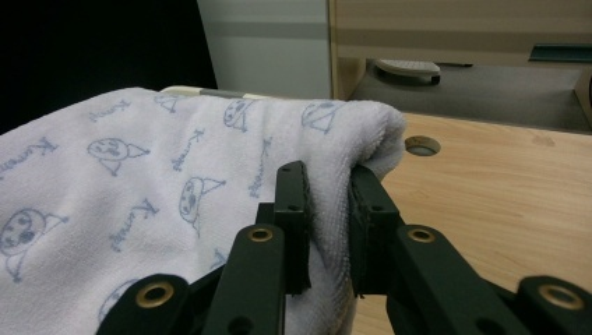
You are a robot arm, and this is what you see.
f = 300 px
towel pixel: (173, 182)
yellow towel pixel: Not in this picture
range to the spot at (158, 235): 4.5 in
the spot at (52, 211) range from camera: 4.4 in
